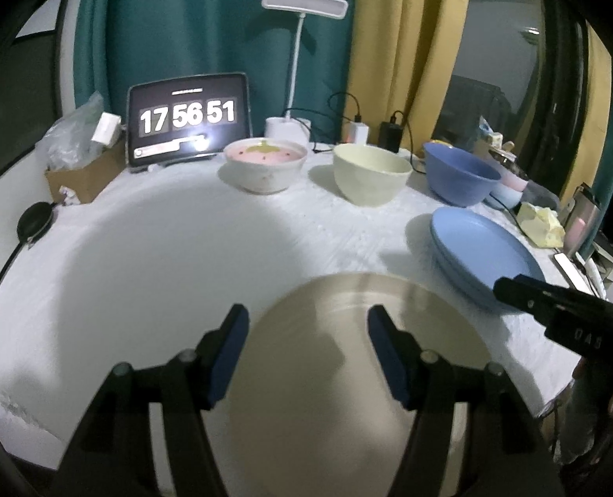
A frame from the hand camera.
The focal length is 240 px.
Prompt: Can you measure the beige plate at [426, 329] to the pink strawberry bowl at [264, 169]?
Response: 9.8 inches

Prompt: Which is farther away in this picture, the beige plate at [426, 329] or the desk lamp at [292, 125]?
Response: the desk lamp

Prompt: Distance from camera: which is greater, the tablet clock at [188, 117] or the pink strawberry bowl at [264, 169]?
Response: the tablet clock

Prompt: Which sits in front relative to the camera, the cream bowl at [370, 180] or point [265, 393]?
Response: point [265, 393]

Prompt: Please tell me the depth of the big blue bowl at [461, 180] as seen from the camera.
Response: 12.6 inches

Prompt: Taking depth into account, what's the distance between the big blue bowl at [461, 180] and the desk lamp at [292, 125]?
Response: 12.7 inches

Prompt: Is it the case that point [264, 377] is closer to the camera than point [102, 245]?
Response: yes

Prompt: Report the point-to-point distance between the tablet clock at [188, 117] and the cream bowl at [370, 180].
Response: 13.8 inches

